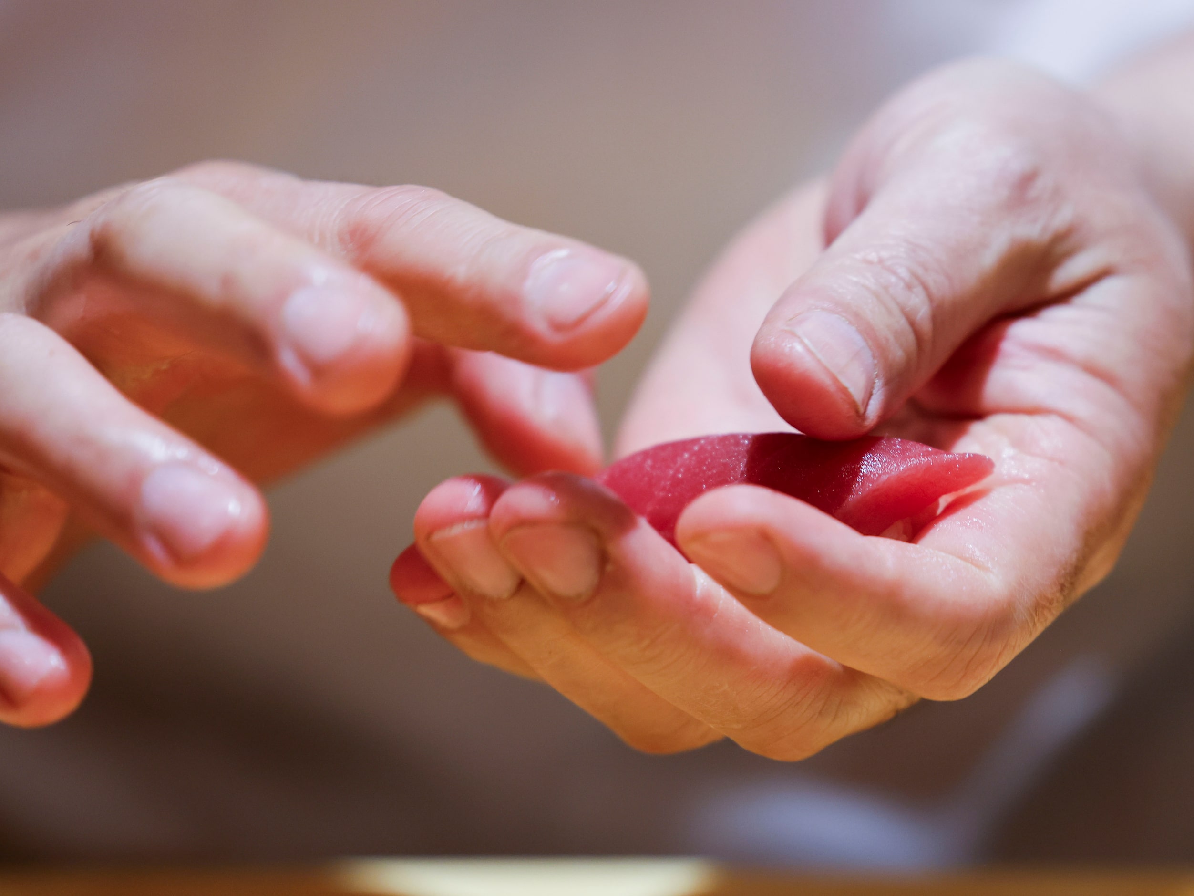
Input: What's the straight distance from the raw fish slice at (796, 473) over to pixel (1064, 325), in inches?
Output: 2.9 inches
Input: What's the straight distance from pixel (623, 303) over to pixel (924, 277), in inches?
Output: 2.7 inches
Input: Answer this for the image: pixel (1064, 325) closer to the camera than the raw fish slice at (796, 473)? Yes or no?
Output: no
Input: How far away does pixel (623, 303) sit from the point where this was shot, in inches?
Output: 7.4 inches
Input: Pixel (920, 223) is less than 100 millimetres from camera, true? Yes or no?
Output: no
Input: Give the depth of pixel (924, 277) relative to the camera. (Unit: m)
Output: 0.236 metres
